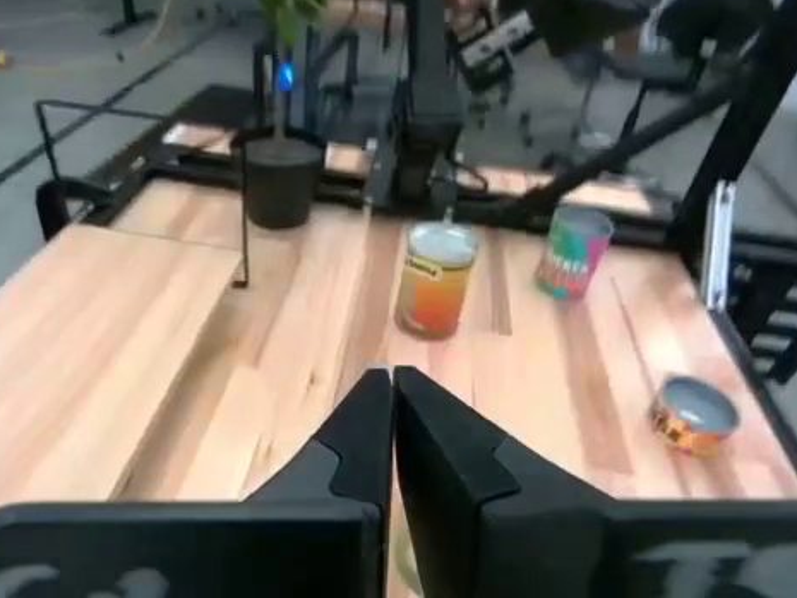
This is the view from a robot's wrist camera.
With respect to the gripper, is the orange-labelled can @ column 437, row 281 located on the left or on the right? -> right
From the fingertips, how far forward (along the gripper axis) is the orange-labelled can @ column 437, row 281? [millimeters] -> 396
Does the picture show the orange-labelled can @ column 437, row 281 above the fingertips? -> yes
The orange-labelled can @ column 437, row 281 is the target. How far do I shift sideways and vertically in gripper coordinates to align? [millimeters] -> 80 to the right and 110 down
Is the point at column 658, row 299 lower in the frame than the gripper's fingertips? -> no
